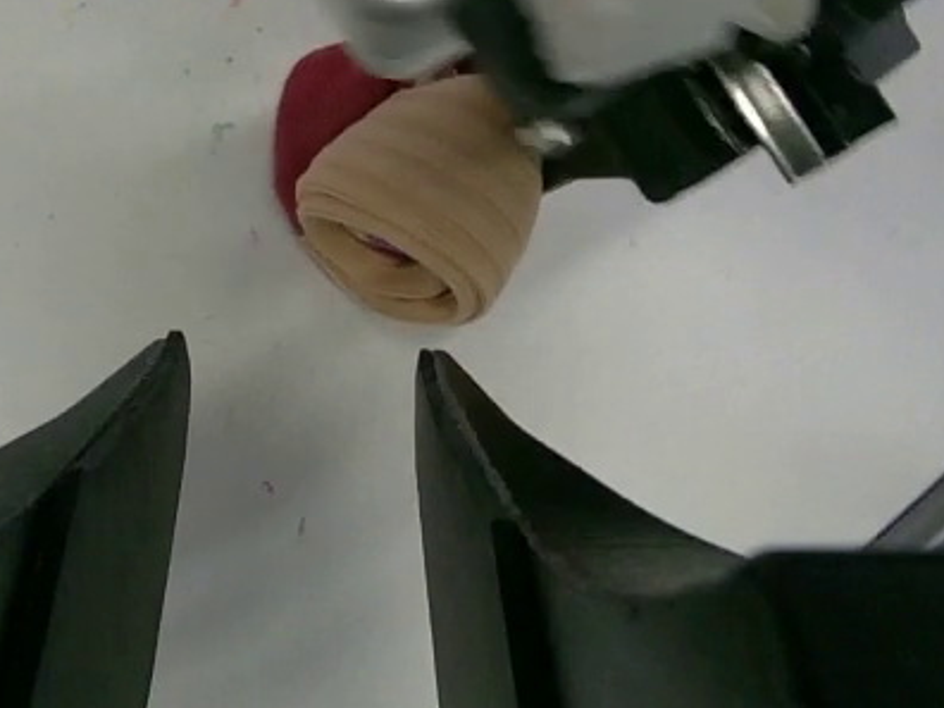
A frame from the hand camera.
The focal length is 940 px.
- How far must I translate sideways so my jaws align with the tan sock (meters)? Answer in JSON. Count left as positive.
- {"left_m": -0.026}
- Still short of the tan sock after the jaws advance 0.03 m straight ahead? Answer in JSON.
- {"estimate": true}
